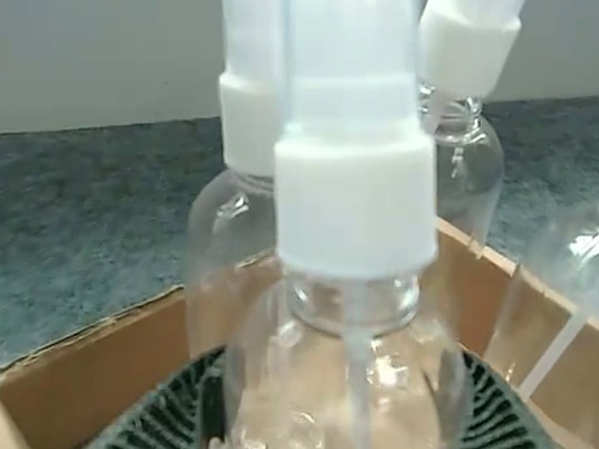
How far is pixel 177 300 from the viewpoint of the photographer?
0.178 m

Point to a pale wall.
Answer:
[44,27]

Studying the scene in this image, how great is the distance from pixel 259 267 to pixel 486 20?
74 mm

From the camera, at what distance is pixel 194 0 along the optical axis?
315 mm

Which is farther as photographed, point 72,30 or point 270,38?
point 72,30

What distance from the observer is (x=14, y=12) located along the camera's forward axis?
0.977 ft

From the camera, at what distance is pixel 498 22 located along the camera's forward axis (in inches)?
5.13

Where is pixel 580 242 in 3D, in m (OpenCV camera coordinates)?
(0.059, 0.004, 0.122)

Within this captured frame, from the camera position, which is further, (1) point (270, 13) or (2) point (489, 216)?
(2) point (489, 216)

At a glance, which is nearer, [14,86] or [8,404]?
[8,404]

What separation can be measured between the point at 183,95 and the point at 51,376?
21.8 centimetres

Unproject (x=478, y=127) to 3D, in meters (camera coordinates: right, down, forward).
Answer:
(0.047, -0.025, 0.152)

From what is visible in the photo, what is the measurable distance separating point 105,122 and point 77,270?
0.417 feet

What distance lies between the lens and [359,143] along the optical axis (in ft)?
0.236

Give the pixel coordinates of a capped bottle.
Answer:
[343, 323]

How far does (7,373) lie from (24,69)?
213mm

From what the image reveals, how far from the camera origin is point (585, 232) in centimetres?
12.1

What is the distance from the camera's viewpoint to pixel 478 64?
0.135 m

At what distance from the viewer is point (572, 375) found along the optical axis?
13.0cm
